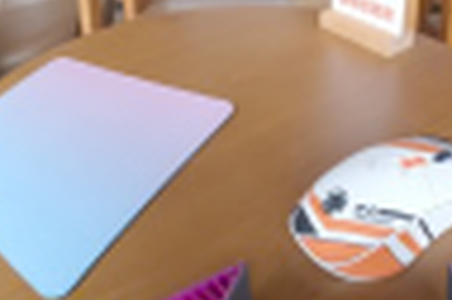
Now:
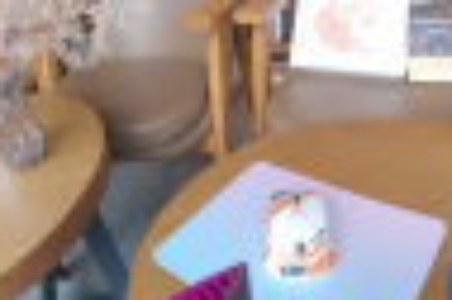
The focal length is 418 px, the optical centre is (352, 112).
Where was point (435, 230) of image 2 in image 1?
[217, 112]
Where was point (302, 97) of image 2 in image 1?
[167, 14]
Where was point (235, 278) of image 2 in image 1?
on the gripper
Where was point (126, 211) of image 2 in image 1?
hidden
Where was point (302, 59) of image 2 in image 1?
out of view
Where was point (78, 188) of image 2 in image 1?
out of view
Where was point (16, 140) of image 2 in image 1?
out of view
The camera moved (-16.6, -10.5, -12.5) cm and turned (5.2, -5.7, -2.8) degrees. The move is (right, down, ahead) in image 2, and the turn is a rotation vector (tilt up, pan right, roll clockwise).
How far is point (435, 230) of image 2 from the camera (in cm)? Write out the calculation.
Same point in image 1: (217, 112)
Lens distortion: too large to triangulate
Depth ≈ 44.8 cm
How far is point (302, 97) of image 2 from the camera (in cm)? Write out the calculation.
Same point in image 1: (167, 14)
Lens distortion: too large to triangulate
Depth ≈ 91.9 cm
